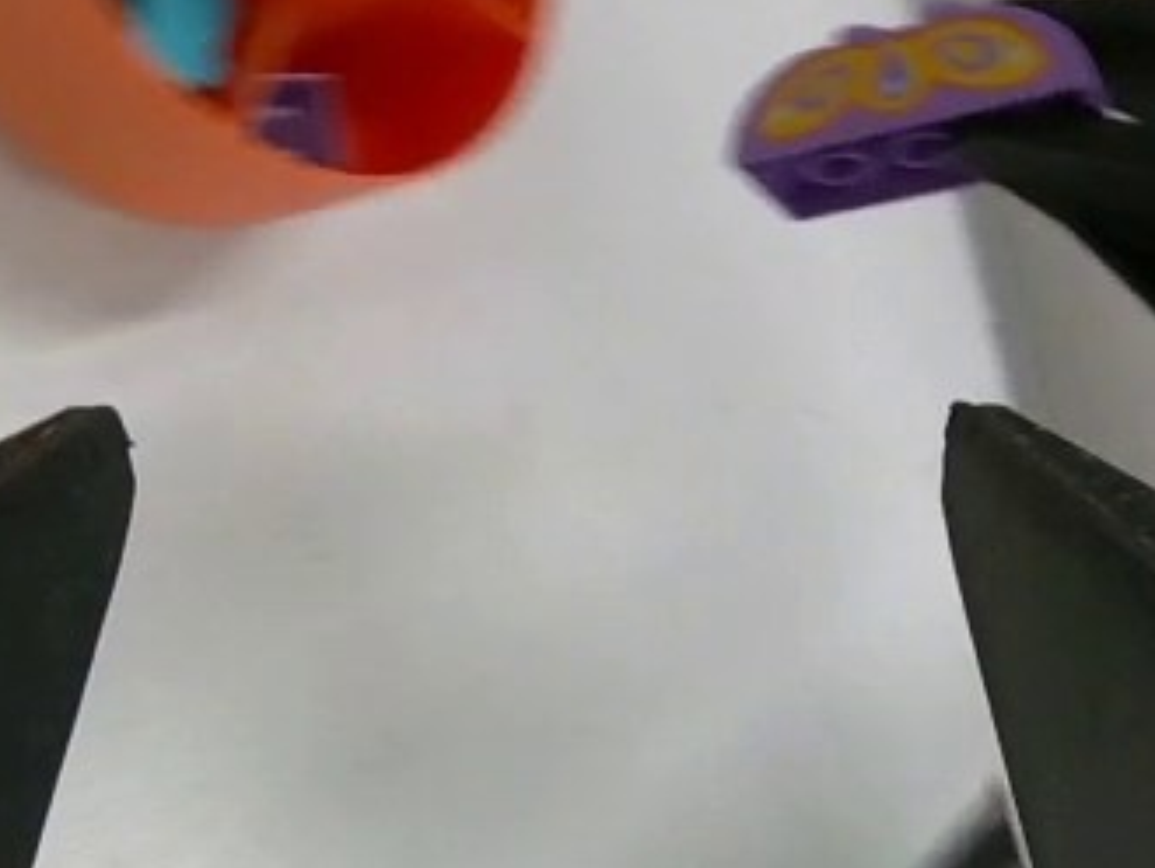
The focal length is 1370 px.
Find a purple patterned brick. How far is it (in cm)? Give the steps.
Location: (845, 127)
Endpoints: (737, 147), (1092, 65)
Span in pixels = √((1092 − 737)² + (147 − 65)²) = 364 px
Physical span ≈ 6.1 cm
Depth = focal length × physical span / span in pixels = 1370 × 6.1 / 364 = 23.0 cm
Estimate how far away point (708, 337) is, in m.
0.567
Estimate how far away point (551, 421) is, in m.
0.492
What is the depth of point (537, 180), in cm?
50.9
